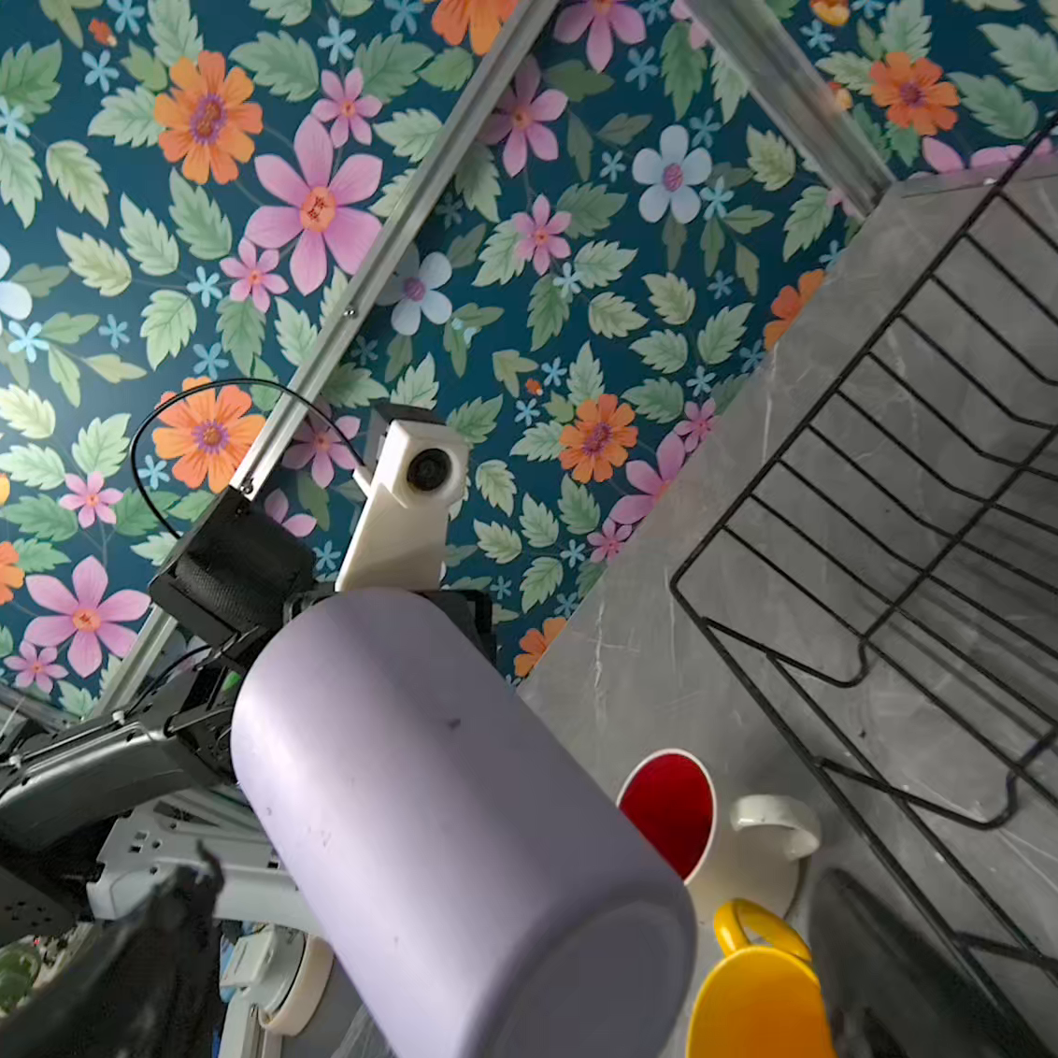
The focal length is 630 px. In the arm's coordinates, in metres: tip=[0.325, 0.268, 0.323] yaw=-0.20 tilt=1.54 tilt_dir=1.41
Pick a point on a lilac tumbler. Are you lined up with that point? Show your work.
Lilac tumbler: pixel (500, 908)
Spot straight below the gripper: right of the picture
Offset right in the picture ≈ -0.018 m
Offset up in the picture ≈ 0.014 m
Picture right, in the arm's axes = (cos(yaw), sin(yaw)) = (cos(-0.20), sin(-0.20)) = (0.980, -0.199)
Picture up, in the arm's axes = (-sin(yaw), cos(yaw)) = (0.199, 0.980)
Move = offset right × picture right + offset up × picture up = -0.018 × (0.980, -0.199) + 0.014 × (0.199, 0.980) = (-0.015, 0.017) m
Target = tip + move = (0.325, 0.268) + (-0.015, 0.017) = (0.310, 0.285) m
Distance to move = √((-0.015)² + 0.017²) = 0.023 m
Lined up (within 0.02 m)? 0.023 ≥ 0.02, so no
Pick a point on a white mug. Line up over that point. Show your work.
White mug: pixel (731, 843)
Spot straight below the gripper: right of the picture
Offset right in the picture ≈ -0.084 m
Offset up in the picture ≈ 0.168 m
Picture right, in the arm's axes = (cos(yaw), sin(yaw)) = (cos(-0.20), sin(-0.20)) = (0.980, -0.199)
Picture up, in the arm's axes = (-sin(yaw), cos(yaw)) = (0.199, 0.980)
Move = offset right × picture right + offset up × picture up = -0.084 × (0.980, -0.199) + 0.168 × (0.199, 0.980) = (-0.049, 0.181) m
Target = tip + move = (0.325, 0.268) + (-0.049, 0.181) = (0.276, 0.449) m
Distance to move = √((-0.049)² + 0.181²) = 0.188 m
Lined up already (within 0.02 m)? 0.188 ≥ 0.02, so no
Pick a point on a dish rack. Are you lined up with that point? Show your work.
Dish rack: pixel (1054, 504)
Spot straight below the gripper: right of the picture
Offset right in the picture ≈ 0.152 m, ignoring height (the point only appears left of the landing spot because of the viewpoint)
Offset up in the picture ≈ 0.263 m
Picture right, in the arm's axes = (cos(yaw), sin(yaw)) = (cos(-0.20), sin(-0.20)) = (0.980, -0.199)
Picture up, in the arm's axes = (-sin(yaw), cos(yaw)) = (0.199, 0.980)
Move = offset right × picture right + offset up × picture up = 0.152 × (0.980, -0.199) + 0.263 × (0.199, 0.980) = (0.201, 0.227) m
Target = tip + move = (0.325, 0.268) + (0.201, 0.227) = (0.526, 0.495) m
Distance to move = √(0.201² + 0.227²) = 0.303 m
Lined up (within 0.02 m)? 0.303 ≥ 0.02, so no
